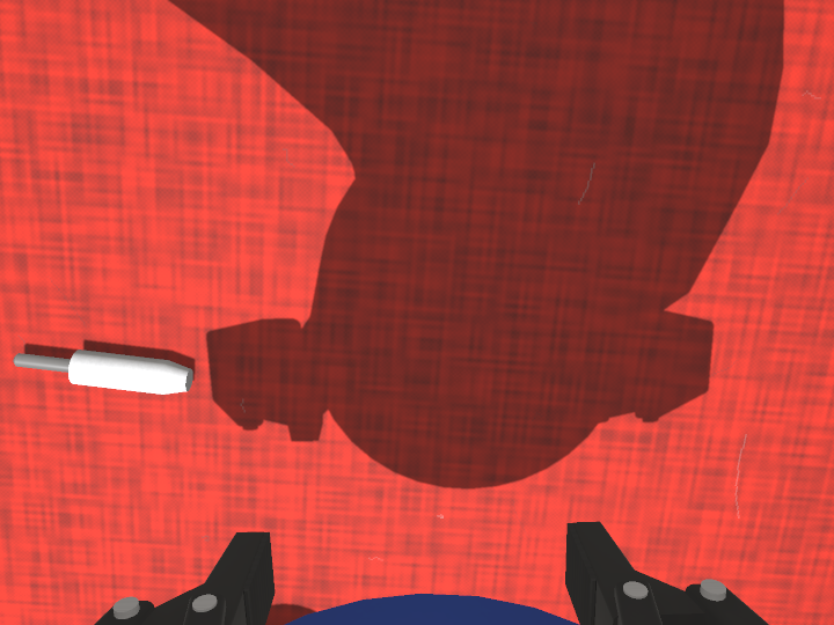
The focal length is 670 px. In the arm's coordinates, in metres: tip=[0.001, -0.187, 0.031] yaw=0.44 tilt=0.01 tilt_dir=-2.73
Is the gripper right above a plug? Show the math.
Plug: pixel (115, 370)
Going straight down, the gripper lands at: (419, 456)
Gap right in the image ≈ -0.088 m
Gap up in the image ≈ 0.034 m
Image right, in the arm's axes = (cos(yaw), sin(yaw)) = (cos(0.44), sin(0.44)) = (0.905, 0.426)
Image up, in the arm's axes = (-sin(yaw), cos(yaw)) = (-0.426, 0.905)
Move = gap right × image right + gap up × image up = -0.088 × (0.905, 0.426) + 0.034 × (-0.426, 0.905) = (-0.094, -0.007) m
Target = tip + move = (0.001, -0.187) + (-0.094, -0.007) = (-0.093, -0.194) m
Length of the move = √((-0.094)² + (-0.007)²) = 0.094 m
Lined up (within 0.02 m)? 0.094 ≥ 0.02, so no
